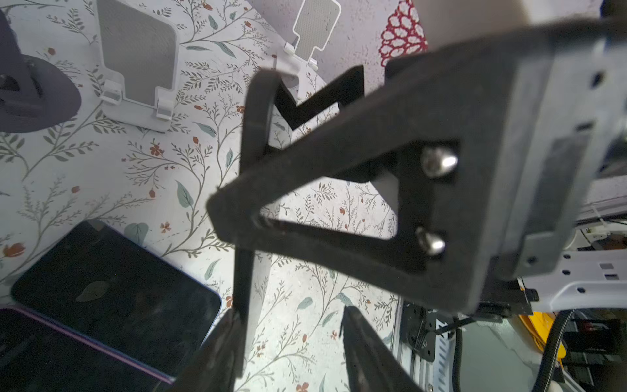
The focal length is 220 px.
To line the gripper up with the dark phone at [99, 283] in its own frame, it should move 164 mm to the left and 60 mm down.
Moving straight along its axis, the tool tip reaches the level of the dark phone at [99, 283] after 76 mm.
